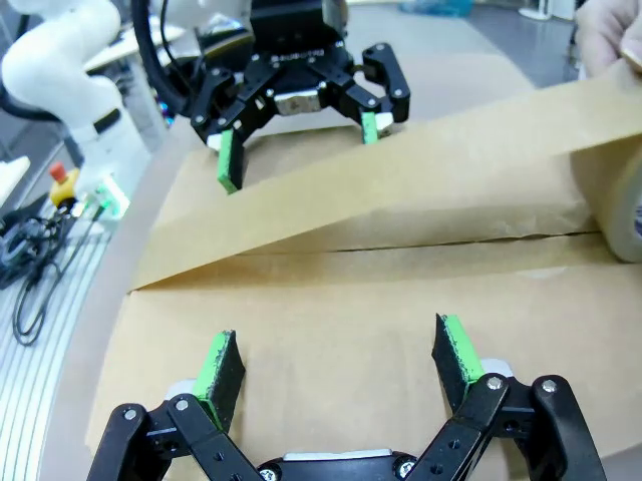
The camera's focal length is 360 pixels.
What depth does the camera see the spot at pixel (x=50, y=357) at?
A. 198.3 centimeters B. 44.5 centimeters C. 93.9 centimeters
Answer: B
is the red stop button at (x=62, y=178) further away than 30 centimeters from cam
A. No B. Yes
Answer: B
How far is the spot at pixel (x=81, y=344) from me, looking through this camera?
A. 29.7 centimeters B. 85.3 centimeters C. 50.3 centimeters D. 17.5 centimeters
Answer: A
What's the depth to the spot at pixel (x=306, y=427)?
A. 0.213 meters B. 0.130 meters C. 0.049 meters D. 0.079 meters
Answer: B
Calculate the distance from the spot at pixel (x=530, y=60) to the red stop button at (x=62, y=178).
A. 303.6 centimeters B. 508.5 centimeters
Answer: A
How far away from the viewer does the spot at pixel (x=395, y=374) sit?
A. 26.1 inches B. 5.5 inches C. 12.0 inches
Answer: B
